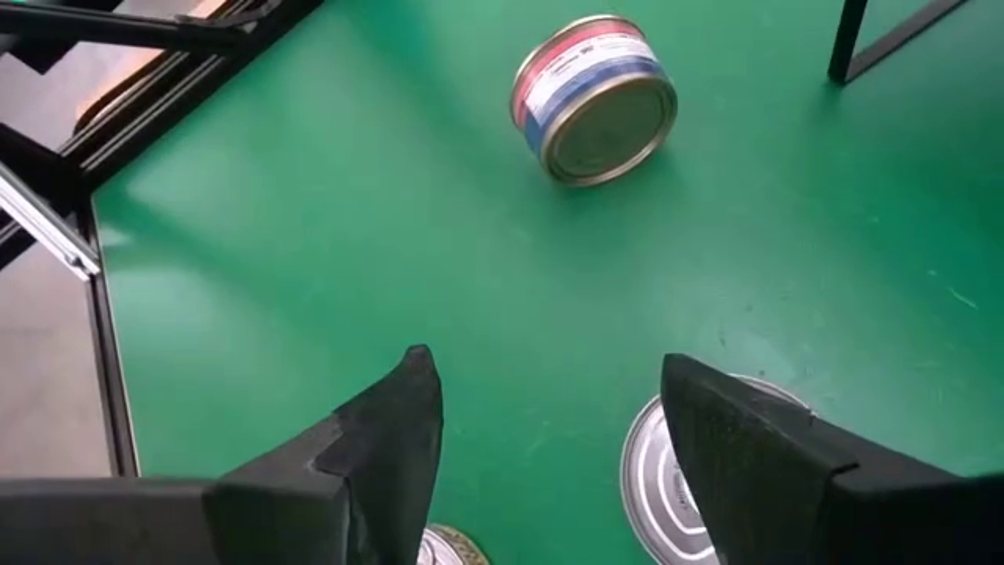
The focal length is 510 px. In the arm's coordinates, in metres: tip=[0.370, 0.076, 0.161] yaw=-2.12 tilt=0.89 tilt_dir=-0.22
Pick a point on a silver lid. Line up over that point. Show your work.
Silver lid: pixel (659, 484)
Spot straight below the gripper: (648, 456)
Offset right in the image ≈ 0.003 m
Offset up in the image ≈ -0.011 m
Image right, in the arm's axes = (cos(yaw), sin(yaw)) = (cos(-2.12), sin(-2.12)) = (-0.522, -0.853)
Image up, in the arm's axes = (-sin(yaw), cos(yaw)) = (0.853, -0.522)
Move = offset right * image right + offset up * image up = 0.003 * (-0.522, -0.853) + (-0.011) * (0.853, -0.522) = (-0.011, 0.003) m
Target = tip + move = (0.370, 0.076) + (-0.011, 0.003) = (0.359, 0.079) m
Distance to move = sqrt((-0.011)^2 + 0.003^2) = 0.011 m
Lined up to begin with (within 0.02 m)? 0.011 < 0.02, so yes
